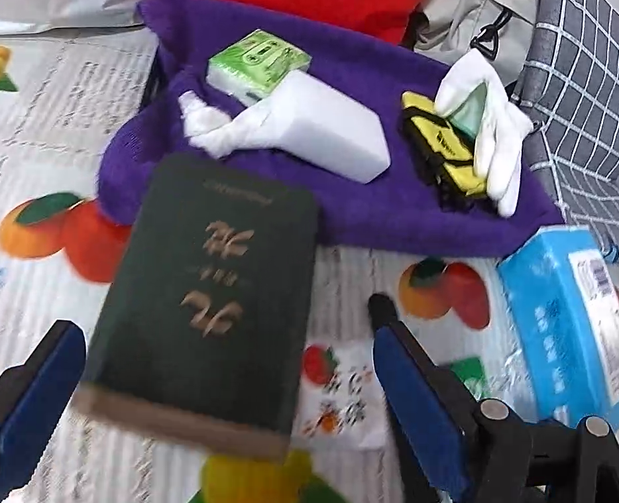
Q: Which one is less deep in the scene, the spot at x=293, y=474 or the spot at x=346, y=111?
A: In this photo, of the spot at x=293, y=474 and the spot at x=346, y=111, the one closer to the camera is the spot at x=293, y=474.
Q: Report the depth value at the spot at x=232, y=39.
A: From the look of it, the spot at x=232, y=39 is 0.31 meters from the camera.
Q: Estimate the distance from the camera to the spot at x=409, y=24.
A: The distance from the camera to the spot at x=409, y=24 is 0.41 meters.
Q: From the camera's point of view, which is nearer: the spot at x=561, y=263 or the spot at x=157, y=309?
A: Between the spot at x=561, y=263 and the spot at x=157, y=309, the one more in the foreground is the spot at x=157, y=309.
